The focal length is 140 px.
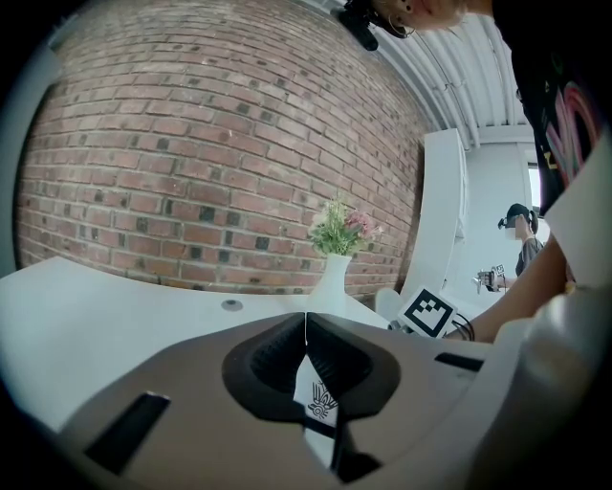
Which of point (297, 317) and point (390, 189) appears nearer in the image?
point (297, 317)

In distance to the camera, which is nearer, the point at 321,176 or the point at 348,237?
the point at 348,237

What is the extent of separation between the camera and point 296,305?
0.469 metres

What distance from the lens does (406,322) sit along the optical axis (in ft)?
0.505

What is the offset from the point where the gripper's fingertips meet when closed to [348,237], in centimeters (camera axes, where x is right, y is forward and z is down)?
(8.4, 20.8, -6.6)

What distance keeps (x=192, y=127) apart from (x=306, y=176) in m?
0.408

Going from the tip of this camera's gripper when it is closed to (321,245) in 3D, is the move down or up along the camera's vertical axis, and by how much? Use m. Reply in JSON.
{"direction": "up", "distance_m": 0.049}

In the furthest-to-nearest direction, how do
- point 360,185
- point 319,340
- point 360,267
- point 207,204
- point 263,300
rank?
1. point 360,267
2. point 360,185
3. point 263,300
4. point 207,204
5. point 319,340

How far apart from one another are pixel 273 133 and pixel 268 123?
40 millimetres

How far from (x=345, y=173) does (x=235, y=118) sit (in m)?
0.466

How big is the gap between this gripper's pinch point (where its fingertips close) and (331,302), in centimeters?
22.9

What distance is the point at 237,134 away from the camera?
14.23 inches

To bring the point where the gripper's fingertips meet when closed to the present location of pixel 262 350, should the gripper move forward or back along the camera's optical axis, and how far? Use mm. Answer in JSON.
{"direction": "back", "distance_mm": 52}

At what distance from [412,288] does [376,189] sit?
72.1cm

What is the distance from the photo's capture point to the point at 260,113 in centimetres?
37.5

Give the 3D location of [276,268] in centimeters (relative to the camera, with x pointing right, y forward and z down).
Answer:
(-10.9, 50.7, 9.0)

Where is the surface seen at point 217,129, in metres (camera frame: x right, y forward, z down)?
(-0.272, 0.330, -0.345)

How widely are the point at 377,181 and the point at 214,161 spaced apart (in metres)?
0.729

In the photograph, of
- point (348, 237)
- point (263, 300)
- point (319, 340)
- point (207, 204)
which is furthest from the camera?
point (263, 300)

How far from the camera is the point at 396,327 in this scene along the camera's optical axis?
0.189m

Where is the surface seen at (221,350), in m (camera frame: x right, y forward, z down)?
(-0.038, 0.050, 0.048)

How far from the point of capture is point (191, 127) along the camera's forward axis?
29.2 cm

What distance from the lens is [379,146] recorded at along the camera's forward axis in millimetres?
660

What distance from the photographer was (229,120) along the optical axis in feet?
1.105

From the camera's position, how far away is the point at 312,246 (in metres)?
0.561

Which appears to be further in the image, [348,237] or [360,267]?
[360,267]

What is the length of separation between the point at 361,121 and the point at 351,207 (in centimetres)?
46.3
